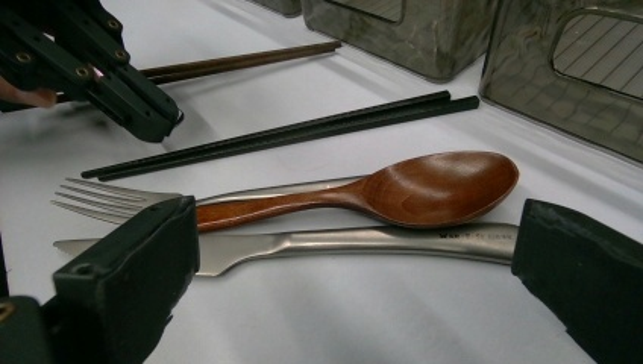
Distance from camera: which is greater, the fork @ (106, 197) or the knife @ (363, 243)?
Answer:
the fork
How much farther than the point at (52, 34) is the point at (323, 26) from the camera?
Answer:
8.2 centimetres
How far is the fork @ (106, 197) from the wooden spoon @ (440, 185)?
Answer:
18.1 centimetres
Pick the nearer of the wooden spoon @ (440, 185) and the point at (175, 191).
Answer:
the wooden spoon @ (440, 185)
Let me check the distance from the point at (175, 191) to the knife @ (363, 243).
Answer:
11.4 centimetres
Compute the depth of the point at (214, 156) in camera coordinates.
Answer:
20.2 centimetres
